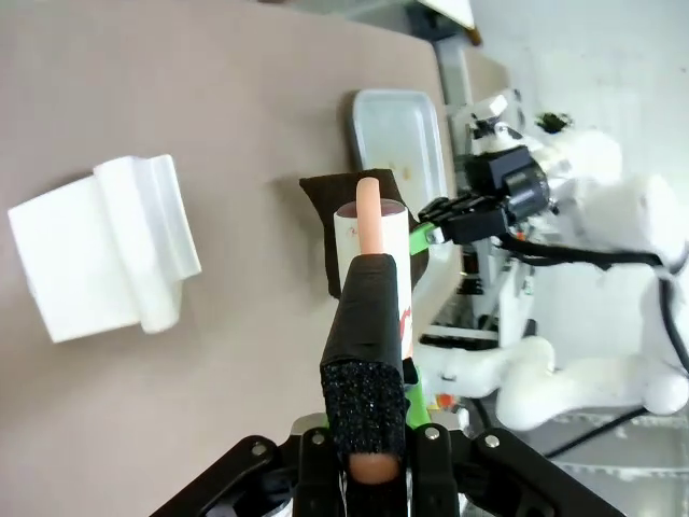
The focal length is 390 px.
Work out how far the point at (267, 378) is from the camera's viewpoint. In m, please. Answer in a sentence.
The point at (267, 378) lies at roughly 0.424 m from the camera.
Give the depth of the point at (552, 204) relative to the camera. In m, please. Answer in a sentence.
Seen from the camera, the point at (552, 204) lies at a depth of 0.419 m.
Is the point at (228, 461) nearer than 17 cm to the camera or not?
Yep
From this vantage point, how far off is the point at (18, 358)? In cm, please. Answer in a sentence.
The z-distance from the camera to the point at (18, 358) is 20.4 cm.
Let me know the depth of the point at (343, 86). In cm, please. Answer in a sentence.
From where the picture was taken, the point at (343, 86) is about 52.7 cm away.
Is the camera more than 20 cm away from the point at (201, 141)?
Yep
